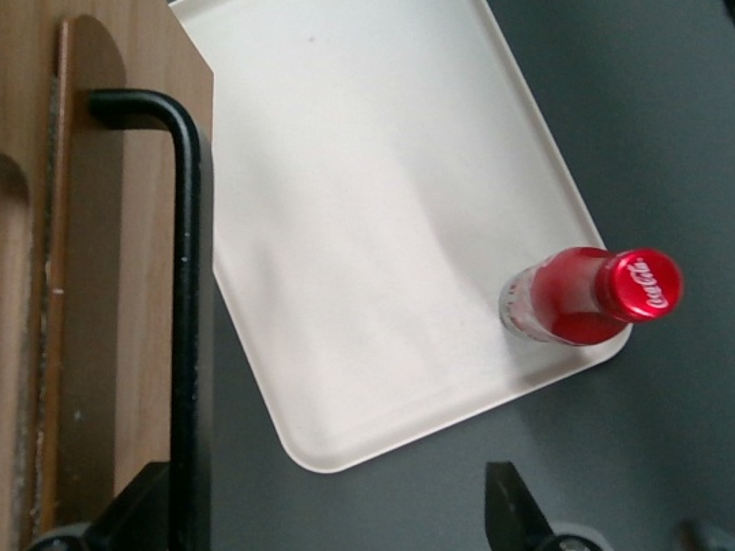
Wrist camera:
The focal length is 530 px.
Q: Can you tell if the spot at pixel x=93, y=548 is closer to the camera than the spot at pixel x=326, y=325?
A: Yes
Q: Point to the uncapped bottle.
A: No uncapped bottle visible
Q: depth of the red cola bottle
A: 9.0 inches
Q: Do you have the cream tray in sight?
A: Yes
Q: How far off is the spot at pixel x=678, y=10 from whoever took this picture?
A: 15.7 inches
